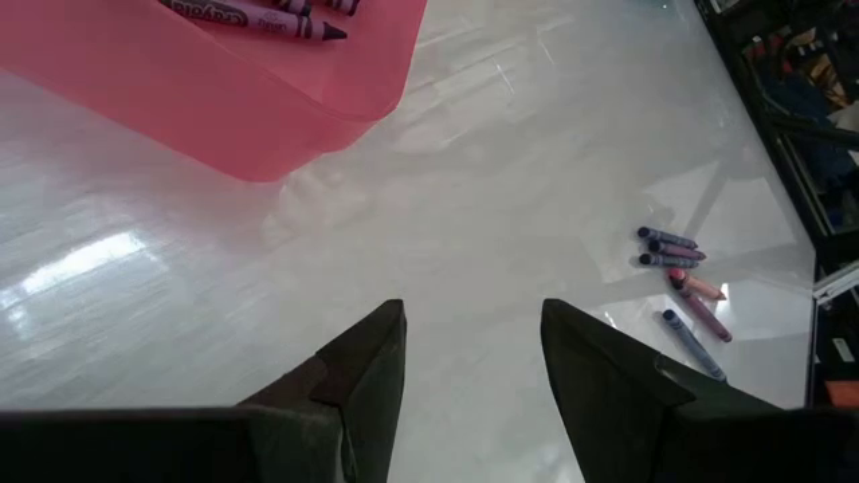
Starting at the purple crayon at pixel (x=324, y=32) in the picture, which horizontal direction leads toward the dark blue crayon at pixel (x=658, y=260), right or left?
right
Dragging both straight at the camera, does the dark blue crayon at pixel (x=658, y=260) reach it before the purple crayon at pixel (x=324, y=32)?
no
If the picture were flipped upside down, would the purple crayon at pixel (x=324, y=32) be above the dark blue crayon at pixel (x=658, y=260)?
no
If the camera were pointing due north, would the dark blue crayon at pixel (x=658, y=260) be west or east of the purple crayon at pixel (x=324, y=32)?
east
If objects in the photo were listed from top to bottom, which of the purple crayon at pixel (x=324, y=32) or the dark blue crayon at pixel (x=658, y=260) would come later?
the dark blue crayon
